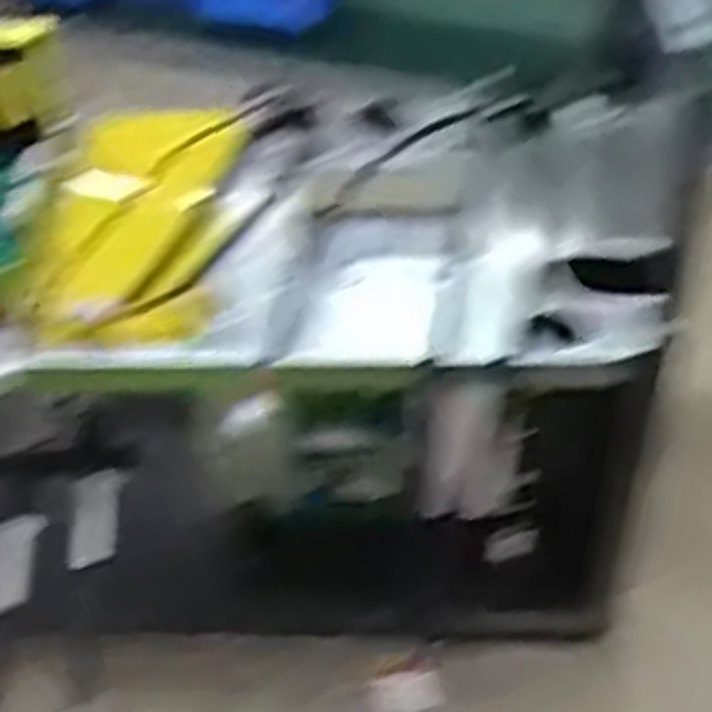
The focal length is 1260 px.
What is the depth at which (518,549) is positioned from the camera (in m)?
0.635

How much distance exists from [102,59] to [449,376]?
0.634 meters

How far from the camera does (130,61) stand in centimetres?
105.5

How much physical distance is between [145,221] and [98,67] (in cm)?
54.1

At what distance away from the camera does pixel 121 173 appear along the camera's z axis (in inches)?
22.82

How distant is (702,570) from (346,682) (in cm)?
26.1

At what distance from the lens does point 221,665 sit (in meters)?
0.616

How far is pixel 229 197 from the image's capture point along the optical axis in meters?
0.537

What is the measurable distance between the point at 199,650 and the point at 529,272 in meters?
0.250

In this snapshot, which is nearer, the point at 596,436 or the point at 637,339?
the point at 637,339

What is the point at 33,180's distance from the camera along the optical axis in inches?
22.18

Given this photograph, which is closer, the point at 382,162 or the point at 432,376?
the point at 432,376

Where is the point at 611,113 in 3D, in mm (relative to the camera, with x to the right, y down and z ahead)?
(125, -118, 627)

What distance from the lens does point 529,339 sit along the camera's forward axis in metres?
0.512

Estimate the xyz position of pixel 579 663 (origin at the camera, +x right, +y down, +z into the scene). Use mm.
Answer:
(110, 152, 617)

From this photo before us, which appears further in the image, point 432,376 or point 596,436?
point 596,436

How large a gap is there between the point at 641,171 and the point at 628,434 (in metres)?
0.136

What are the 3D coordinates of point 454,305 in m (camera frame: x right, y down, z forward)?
(0.041, -0.021, 0.535)

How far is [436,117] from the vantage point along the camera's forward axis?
0.609 meters

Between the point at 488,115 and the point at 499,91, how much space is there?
15 mm

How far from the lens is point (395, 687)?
0.520m
